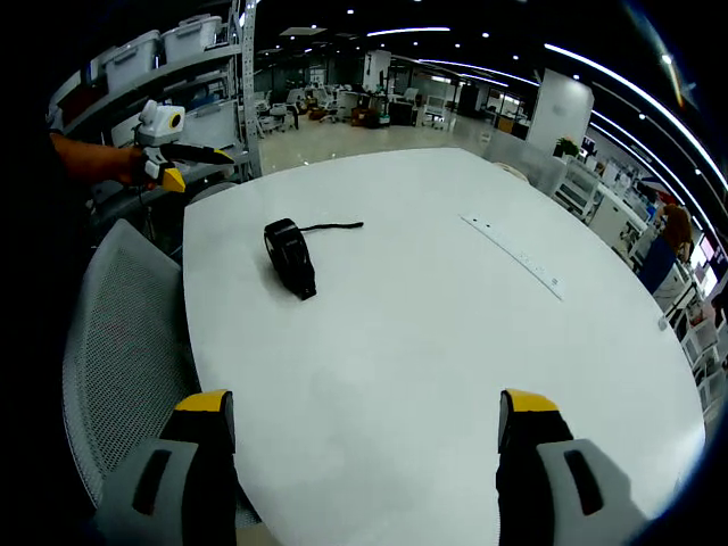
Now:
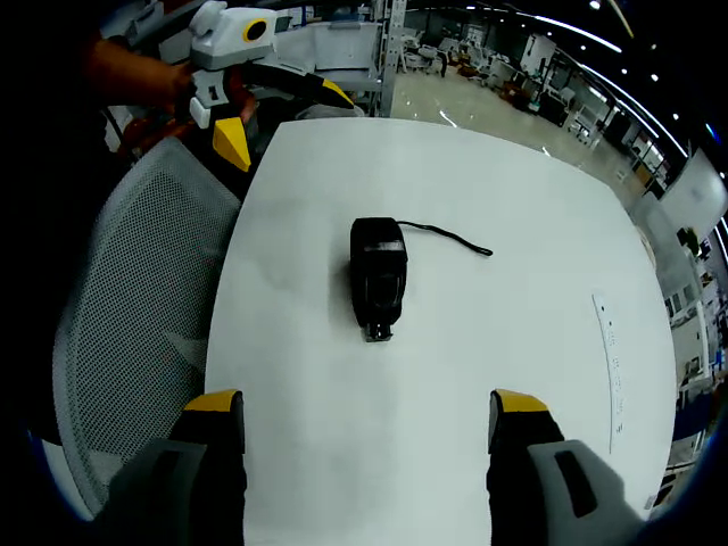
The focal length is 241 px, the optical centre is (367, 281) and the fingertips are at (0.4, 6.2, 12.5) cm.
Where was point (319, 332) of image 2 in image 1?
[266, 308]
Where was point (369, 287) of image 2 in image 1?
[286, 253]
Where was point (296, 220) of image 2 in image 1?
[223, 248]
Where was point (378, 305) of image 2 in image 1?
[296, 264]
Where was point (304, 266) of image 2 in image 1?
[240, 275]
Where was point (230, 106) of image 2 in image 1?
[169, 163]
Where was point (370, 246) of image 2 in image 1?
[277, 231]
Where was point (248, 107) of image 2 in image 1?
[176, 167]
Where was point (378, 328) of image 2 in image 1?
[305, 287]
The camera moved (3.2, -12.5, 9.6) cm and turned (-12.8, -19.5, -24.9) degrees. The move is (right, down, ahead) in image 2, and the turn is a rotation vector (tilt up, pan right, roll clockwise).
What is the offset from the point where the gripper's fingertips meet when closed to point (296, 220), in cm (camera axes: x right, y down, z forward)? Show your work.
Same point in image 1: (223, 248)
Lens distortion: too large to triangulate
Depth by eye ~ 29.9 cm
Right of the camera ~ -9.4 cm
Down from the camera ~ -8.0 cm
Offset = (right, down, depth) - fingertips = (-9.4, -8.0, 29.9) - (0.4, 6.2, 12.5) = (-9.8, -14.2, 17.4) cm
Would closing now pinch that exact spot? no
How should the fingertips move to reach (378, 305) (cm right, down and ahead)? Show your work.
Same point in image 1: (296, 264)
Lens distortion: small
With the camera's turn undone = (296, 264) rotated by (12.8, 19.5, 24.9) degrees = (402, 199)
Disparity in y = 199 - 305 = -106 px
Pixels from centre = 199 - 281 = -82 px
Depth = (focal length * move down - pixels from centre * move ahead) / disparity = (241 * (-12.5) - (-82) * 9.6) / (-106) = (-3012.5 - (-787.2)) / (-106) = -2225.3 / (-106) = 21.0 cm
Right of the camera = (x - centre x) * depth / focal length = (378 - 367) * 21.0 / 241 = 1.0 cm
Down from the camera = (y - centre y) * depth / focal length = (305 - 281) * 21.0 / 241 = 2.1 cm
Offset = (right, down, depth) - fingertips = (1.0, 2.1, 21.0) - (0.4, 6.2, 12.5) = (0.6, -4.1, 8.5) cm
Would closing now pinch that exact spot? no
